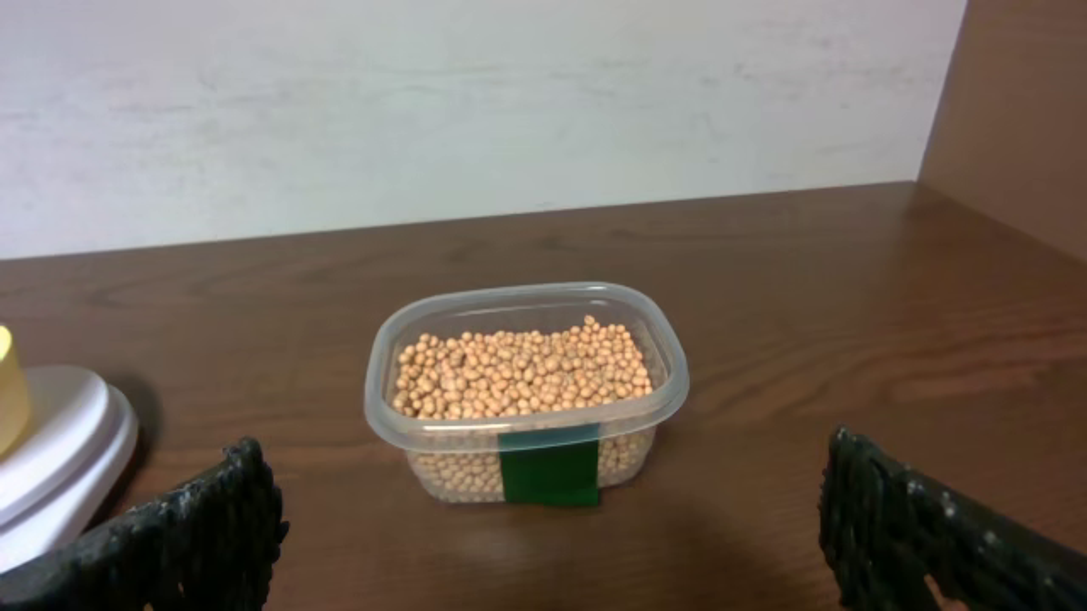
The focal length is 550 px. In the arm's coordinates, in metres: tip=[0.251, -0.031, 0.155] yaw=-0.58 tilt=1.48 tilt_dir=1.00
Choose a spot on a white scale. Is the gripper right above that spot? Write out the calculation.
White scale: at (61, 467)
Going straight down, the gripper lands: below the picture
Offset right in the picture ≈ -0.254 m
Offset up in the picture ≈ 0.136 m
Picture right, in the arm's axes = (cos(yaw), sin(yaw)) = (cos(-0.58), sin(-0.58)) = (0.836, -0.548)
Picture up, in the arm's axes = (-sin(yaw), cos(yaw)) = (0.548, 0.836)
Move = offset right × picture right + offset up × picture up = -0.254 × (0.836, -0.548) + 0.136 × (0.548, 0.836) = (-0.138, 0.253) m
Goal = tip + move = (0.251, -0.031) + (-0.138, 0.253) = (0.113, 0.222) m
Length of the move = √((-0.138)² + 0.253²) = 0.288 m
Lined up (within 0.02 m)? 0.288 ≥ 0.02, so no
